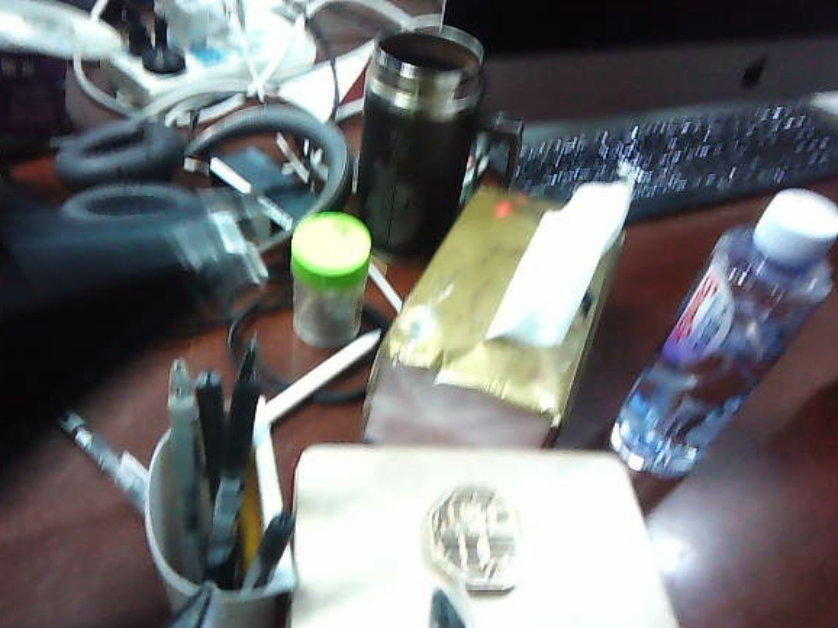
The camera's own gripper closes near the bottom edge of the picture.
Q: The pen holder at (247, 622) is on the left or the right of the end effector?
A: left
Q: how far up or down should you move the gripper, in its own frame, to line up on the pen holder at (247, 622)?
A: down: 5.7 inches
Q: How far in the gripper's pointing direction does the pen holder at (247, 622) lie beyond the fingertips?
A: ~3.9 inches
